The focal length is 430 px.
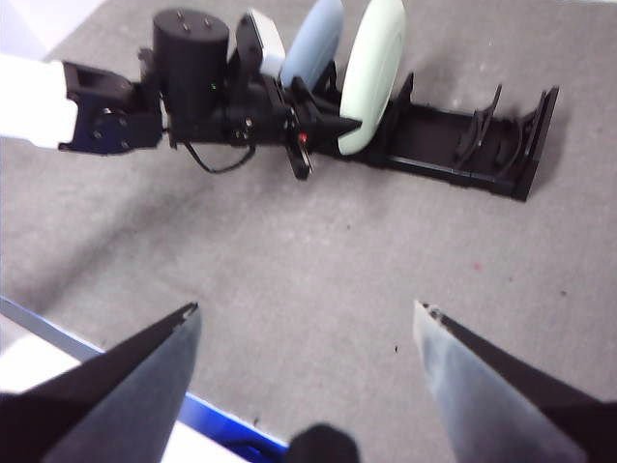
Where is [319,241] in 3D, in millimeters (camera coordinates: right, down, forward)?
(14, 12, 550)

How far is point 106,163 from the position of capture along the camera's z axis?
69.9 cm

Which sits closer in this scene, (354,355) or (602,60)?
(354,355)

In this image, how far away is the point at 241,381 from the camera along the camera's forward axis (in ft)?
1.557

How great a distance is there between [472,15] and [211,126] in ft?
1.751

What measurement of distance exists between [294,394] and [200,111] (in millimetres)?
299

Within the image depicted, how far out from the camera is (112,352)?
0.096 meters

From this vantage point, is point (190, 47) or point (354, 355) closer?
point (190, 47)

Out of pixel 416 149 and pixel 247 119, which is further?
pixel 416 149

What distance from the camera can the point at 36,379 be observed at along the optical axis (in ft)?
1.718

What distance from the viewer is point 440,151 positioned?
0.577 m

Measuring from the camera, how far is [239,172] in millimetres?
636

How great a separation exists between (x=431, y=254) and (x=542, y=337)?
140mm

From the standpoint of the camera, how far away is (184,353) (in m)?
0.114

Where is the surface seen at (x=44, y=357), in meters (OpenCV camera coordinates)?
(-0.321, 0.153, 0.538)

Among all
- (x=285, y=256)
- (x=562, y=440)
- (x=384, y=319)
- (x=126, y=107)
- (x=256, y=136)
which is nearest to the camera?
(x=562, y=440)

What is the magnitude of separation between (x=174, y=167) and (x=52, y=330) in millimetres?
273

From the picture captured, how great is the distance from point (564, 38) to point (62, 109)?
2.232ft

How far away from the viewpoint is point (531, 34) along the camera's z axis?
668 millimetres

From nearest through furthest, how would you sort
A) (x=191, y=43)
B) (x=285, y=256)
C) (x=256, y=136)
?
1. (x=191, y=43)
2. (x=256, y=136)
3. (x=285, y=256)

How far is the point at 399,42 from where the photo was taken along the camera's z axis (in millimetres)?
477

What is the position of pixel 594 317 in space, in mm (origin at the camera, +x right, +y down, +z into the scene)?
(289, 87, 439)

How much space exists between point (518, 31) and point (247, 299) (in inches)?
23.00
